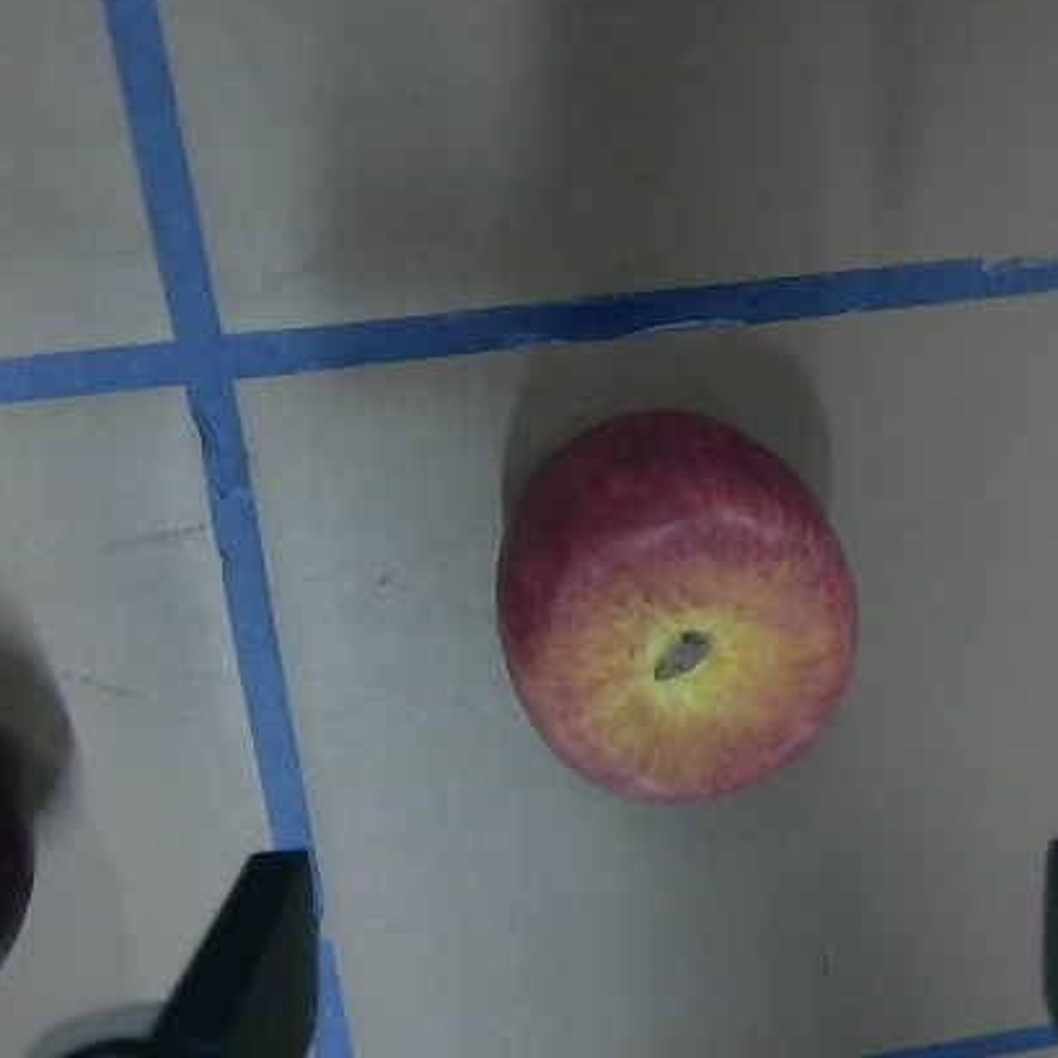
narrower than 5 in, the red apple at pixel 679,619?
Yes.
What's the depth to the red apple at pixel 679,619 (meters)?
0.225 m.
